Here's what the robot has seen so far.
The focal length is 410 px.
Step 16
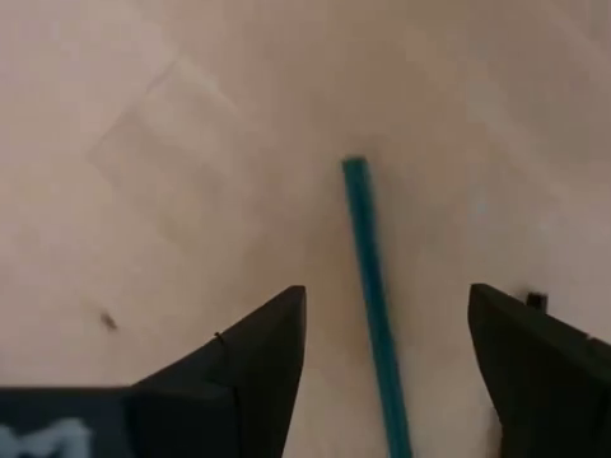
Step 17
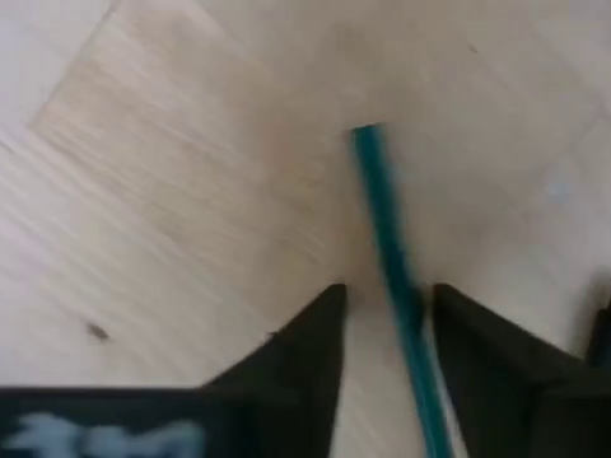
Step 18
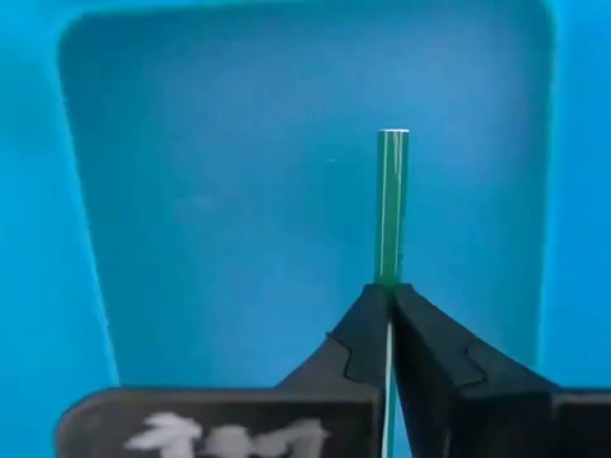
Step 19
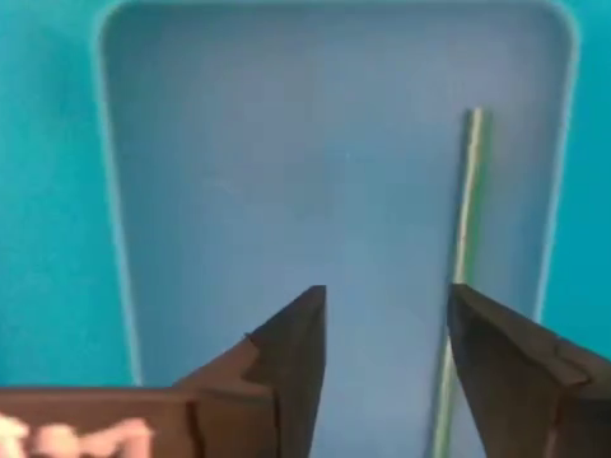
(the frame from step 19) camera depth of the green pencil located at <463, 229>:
145 millimetres.
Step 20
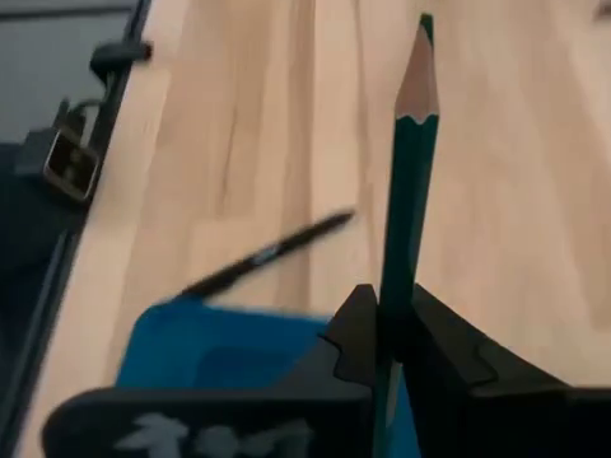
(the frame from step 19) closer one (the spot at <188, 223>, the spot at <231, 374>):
The spot at <231, 374>.
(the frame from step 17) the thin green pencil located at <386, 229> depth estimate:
94 millimetres.
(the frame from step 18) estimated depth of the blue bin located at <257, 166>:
143 millimetres.
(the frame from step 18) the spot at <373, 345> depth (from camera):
69 millimetres.
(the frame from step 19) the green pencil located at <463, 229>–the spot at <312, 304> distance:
80 millimetres.
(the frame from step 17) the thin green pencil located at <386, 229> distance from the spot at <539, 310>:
44 millimetres.
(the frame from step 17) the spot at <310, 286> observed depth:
99 millimetres.
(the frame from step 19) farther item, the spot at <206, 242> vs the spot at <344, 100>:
The spot at <206, 242>.
